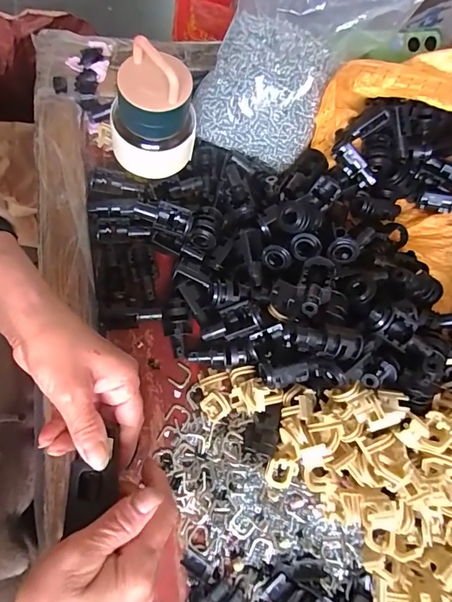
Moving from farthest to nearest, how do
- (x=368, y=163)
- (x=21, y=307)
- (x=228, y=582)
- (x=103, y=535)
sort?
(x=368, y=163)
(x=228, y=582)
(x=21, y=307)
(x=103, y=535)

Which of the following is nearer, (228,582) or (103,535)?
(103,535)

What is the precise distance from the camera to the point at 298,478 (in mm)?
341

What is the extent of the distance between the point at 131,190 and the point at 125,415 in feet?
0.718

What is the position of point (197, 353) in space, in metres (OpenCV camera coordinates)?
(-0.026, 0.045, 0.359)

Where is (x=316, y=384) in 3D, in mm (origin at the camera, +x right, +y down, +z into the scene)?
(73, 68, 347)

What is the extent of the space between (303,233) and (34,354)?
23.7cm

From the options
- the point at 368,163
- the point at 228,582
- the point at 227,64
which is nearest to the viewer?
the point at 228,582

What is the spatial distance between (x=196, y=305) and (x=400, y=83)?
9.36 inches

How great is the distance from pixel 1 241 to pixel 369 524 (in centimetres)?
32.9

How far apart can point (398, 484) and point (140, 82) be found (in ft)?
1.160

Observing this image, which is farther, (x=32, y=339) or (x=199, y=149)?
(x=199, y=149)

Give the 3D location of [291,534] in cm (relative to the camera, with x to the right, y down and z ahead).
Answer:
(4.9, 18.1, 33.4)

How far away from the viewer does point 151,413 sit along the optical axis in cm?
35.4

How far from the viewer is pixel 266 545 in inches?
13.17

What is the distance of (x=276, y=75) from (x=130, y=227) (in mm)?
188

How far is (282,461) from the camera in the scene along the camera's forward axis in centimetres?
33.3

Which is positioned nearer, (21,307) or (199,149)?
(21,307)

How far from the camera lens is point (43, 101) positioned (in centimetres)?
39.3

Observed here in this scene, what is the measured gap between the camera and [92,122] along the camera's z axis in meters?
0.402

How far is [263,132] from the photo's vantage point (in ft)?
1.244

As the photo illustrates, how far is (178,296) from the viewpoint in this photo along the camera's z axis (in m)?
0.360

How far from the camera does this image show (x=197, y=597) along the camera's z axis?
12.47 inches
